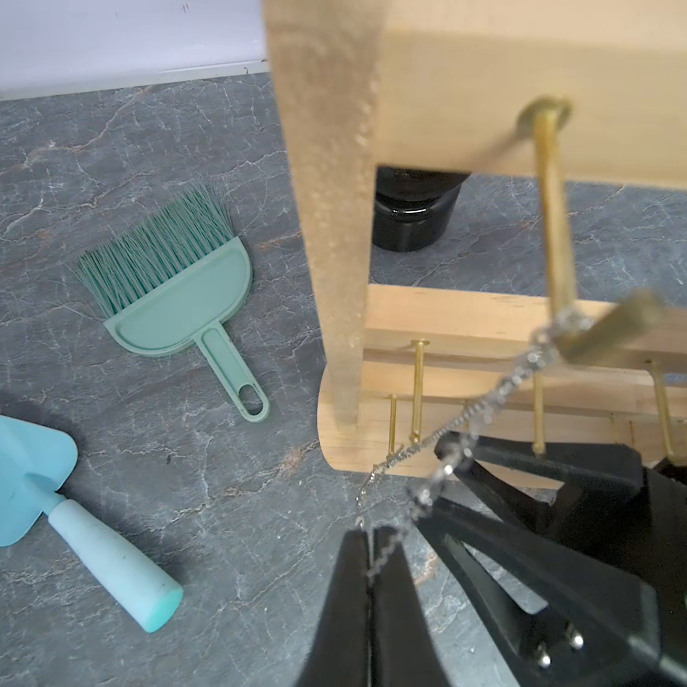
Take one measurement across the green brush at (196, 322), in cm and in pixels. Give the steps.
Real size ≈ 19.0 cm
Endpoints: (141, 224), (251, 421)
Apparent size = √((251 − 141)² + (421 − 224)²) = 226 px
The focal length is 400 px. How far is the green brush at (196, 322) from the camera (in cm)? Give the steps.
Depth = focal length × real size / apparent size = 400 × 19.0 / 226 = 33.6 cm
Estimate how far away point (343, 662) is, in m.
0.060
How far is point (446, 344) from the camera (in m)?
0.154
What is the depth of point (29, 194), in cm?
36.4
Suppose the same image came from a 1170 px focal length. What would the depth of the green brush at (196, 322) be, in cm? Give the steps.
Depth = focal length × real size / apparent size = 1170 × 19.0 / 226 = 98.4 cm
